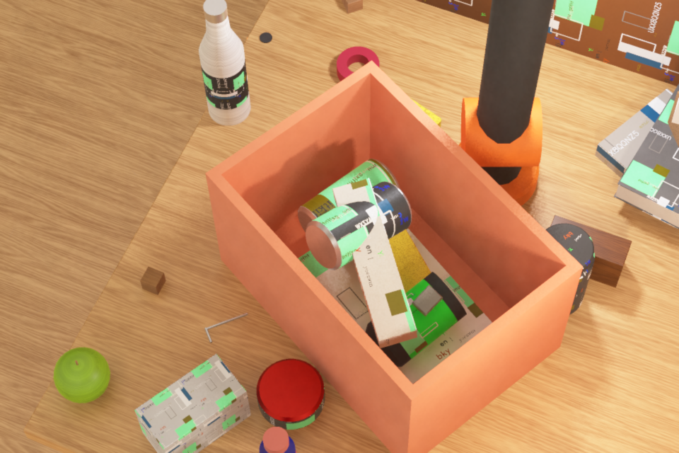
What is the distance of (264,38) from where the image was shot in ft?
6.859

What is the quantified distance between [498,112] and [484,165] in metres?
0.115

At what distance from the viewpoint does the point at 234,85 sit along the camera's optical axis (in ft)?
6.369

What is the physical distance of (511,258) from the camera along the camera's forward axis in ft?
5.808

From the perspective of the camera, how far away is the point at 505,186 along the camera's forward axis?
1.923 m

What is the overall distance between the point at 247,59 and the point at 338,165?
0.853 ft

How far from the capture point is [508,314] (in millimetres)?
1624

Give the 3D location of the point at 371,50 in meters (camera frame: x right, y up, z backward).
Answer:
(0.046, 0.252, -2.056)

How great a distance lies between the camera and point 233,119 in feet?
6.583

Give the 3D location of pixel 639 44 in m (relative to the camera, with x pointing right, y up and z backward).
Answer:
(0.418, 0.253, -2.000)

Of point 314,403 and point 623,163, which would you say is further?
point 623,163

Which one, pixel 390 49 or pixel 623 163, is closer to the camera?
pixel 623 163

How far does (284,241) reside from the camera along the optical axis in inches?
75.71

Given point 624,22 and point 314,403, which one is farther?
point 624,22

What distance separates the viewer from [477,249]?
1843mm

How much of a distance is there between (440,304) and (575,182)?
329mm

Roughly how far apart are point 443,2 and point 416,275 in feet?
1.568
